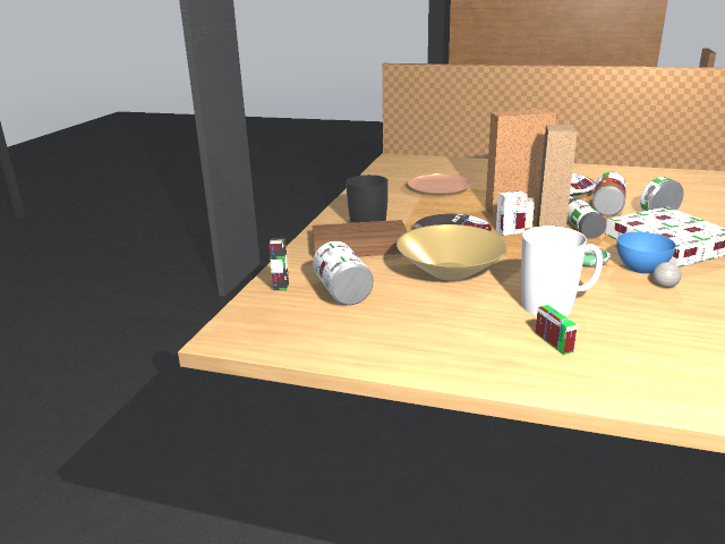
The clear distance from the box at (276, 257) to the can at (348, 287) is 44 millimeters.
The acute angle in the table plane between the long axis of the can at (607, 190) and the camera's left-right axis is 69°.
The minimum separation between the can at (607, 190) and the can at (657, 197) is 29 millimeters.
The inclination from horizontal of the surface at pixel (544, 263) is 88°.
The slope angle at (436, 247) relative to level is 40°.
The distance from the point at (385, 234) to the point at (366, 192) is 106 millimeters.
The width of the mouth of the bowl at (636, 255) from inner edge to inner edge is 93 millimeters.
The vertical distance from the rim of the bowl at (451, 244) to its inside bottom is 51 millimeters.
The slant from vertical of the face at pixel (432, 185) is 88°.
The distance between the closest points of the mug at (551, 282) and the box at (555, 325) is 39 millimeters.
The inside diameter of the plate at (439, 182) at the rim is 149 millimeters.
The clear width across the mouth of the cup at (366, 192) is 78 millimeters.
